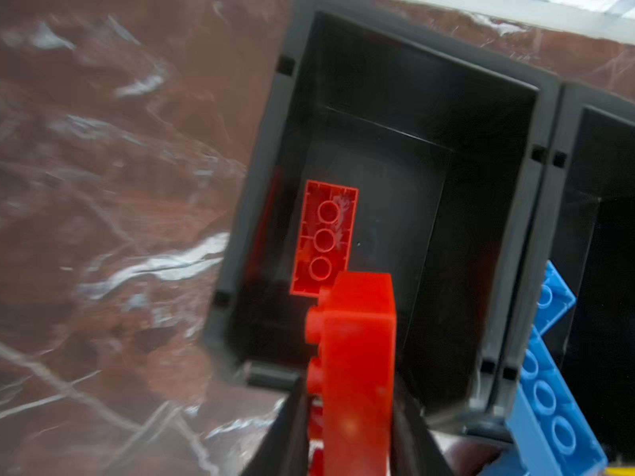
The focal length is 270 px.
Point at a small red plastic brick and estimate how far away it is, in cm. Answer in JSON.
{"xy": [328, 215], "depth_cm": 16.1}
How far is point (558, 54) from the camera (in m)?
0.203
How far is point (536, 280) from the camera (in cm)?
11.5
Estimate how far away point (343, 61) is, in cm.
13.2
